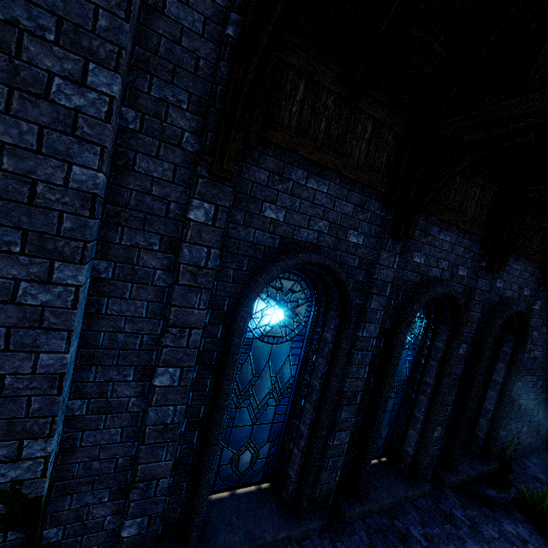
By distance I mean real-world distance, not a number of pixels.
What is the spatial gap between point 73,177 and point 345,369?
437cm

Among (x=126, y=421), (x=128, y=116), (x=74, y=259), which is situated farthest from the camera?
(x=126, y=421)

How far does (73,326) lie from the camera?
7.61 ft

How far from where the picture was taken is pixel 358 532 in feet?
16.5

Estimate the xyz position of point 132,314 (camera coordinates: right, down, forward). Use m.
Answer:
(-1.54, 0.44, 2.97)

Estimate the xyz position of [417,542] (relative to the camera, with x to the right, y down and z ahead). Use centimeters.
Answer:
(268, 501, 511)

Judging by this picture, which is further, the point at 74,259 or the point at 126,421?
the point at 126,421

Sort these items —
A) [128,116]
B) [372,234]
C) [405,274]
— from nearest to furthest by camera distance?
[128,116] → [372,234] → [405,274]

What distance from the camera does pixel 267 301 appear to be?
13.6ft

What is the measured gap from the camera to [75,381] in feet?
9.33

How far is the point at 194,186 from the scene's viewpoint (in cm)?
298

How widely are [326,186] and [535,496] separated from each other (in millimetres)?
8947

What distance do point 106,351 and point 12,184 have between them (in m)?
1.75

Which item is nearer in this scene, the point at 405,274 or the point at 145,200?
the point at 145,200

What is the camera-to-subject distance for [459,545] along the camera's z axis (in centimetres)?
527

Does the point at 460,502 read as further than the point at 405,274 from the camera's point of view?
Yes

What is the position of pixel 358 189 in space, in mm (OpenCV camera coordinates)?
(1242, -1242, 4035)

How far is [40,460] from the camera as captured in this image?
239 centimetres

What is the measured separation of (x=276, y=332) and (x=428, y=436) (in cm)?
423

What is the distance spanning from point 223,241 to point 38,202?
1.69 metres

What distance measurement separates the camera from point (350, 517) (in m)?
4.72

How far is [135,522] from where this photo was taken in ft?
10.9

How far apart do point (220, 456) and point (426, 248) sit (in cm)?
492
